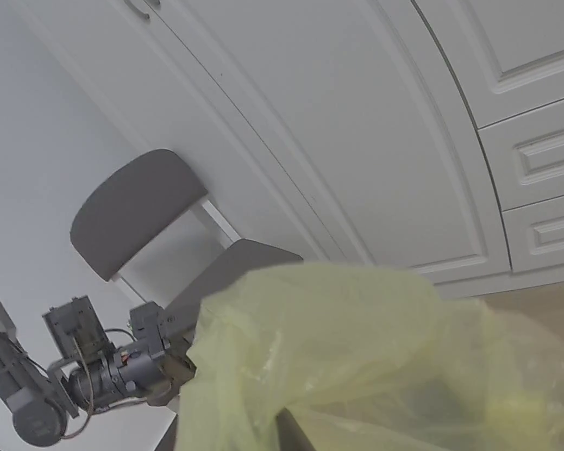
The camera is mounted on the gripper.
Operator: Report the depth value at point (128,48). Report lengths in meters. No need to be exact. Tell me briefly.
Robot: The range from the camera to point (128,48) is 0.58 meters.
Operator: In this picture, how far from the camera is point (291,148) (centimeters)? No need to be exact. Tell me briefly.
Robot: The z-distance from the camera to point (291,148) is 62 centimeters.
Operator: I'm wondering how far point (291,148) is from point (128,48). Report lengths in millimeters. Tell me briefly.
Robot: Going straight from point (128,48) to point (291,148) covers 481 millimeters.
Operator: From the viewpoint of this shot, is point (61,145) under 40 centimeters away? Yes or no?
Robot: no
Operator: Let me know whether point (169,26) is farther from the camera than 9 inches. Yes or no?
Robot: yes
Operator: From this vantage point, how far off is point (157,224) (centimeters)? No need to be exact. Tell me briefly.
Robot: From the lens, point (157,224) is about 71 centimeters away.
